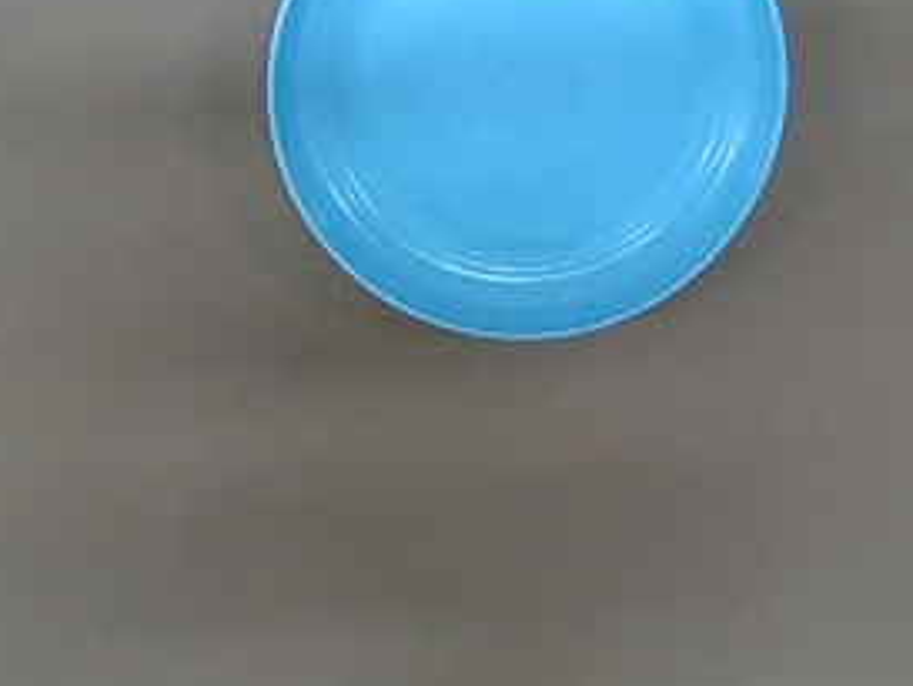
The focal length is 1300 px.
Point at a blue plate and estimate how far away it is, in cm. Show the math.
Pixel: (530, 58)
Opposite edges: (269, 81), (787, 81)
Size in the image = 787 - 269 = 518 px
Physical size: about 19.7 cm
Distance from the camera = focal length * physical size / size in the image = 1300 * 19.7 / 518 = 49.4 cm
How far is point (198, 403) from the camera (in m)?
0.566
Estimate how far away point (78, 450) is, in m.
0.575
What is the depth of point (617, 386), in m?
0.562
